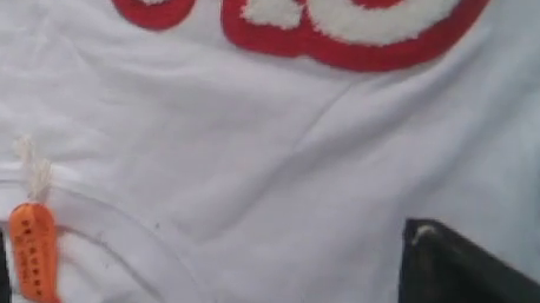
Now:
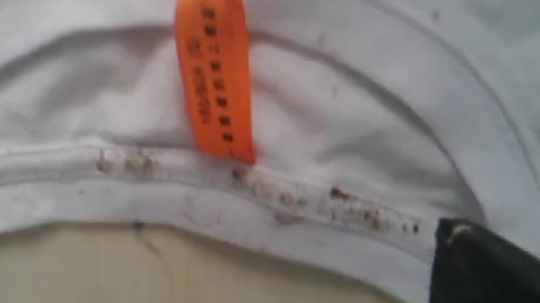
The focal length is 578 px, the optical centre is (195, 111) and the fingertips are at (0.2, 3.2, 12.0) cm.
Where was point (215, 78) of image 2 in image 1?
[32, 257]
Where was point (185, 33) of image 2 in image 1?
[13, 233]
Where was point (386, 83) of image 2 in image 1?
[132, 263]
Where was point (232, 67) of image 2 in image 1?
[43, 251]
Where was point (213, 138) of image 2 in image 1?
[31, 292]
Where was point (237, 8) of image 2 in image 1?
[45, 218]
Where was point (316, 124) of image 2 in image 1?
[97, 284]
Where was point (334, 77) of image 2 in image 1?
[107, 257]
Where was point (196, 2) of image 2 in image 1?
[18, 216]
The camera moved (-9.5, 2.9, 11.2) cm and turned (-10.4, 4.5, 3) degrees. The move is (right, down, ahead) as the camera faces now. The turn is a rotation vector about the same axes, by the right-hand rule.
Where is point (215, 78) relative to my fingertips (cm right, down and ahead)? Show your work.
Match in image 1: (32, 257)
Lens distortion: small
Without the rotation = (32, 257) rotated by (10.4, -4.5, -3) degrees = (-7, 161)
Shift in x = -7 - 215 = -222 px
Pixels from centre = -7 - 195 = -202 px
Depth = (focal length × move right - pixels from centre × move ahead) / shift = (578 × (-9.5) - (-202) × 11.2) / (-222) = (-5491 - (-2262.4)) / (-222) = -3228.6 / (-222) = 14.5 cm
Right of the camera = (x - centre x) × depth / focal length = (215 - 195) × 14.5 / 578 = 0.5 cm
Down from the camera = (y - centre y) × depth / focal length = (78 - 111) × 14.5 / 578 = -0.8 cm
Offset = (right, down, depth) - fingertips = (0.5, -0.8, 14.5) - (0.2, 3.2, 12.0) = (0.3, -4.0, 2.5) cm
Between the fingers? no
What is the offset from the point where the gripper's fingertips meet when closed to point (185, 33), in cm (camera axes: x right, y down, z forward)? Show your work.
Match in image 1: (13, 233)
Lens distortion: small
Without the rotation = (13, 233) rotated by (10.4, -4.5, -3) degrees = (-29, 139)
Shift in x = -29 - 185 = -214 px
Pixels from centre = -29 - 195 = -224 px
Depth = (focal length × move right - pixels from centre × move ahead) / shift = (578 × (-9.5) - (-224) × 11.2) / (-214) = (-5491 - (-2508.8)) / (-214) = -2982.2 / (-214) = 13.9 cm
Right of the camera = (x - centre x) × depth / focal length = (185 - 195) × 13.9 / 578 = -0.2 cm
Down from the camera = (y - centre y) × depth / focal length = (33 - 111) × 13.9 / 578 = -1.9 cm
Offset = (right, down, depth) - fingertips = (-0.2, -1.9, 13.9) - (0.2, 3.2, 12.0) = (-0.4, -5.1, 1.9) cm
Between the fingers? no
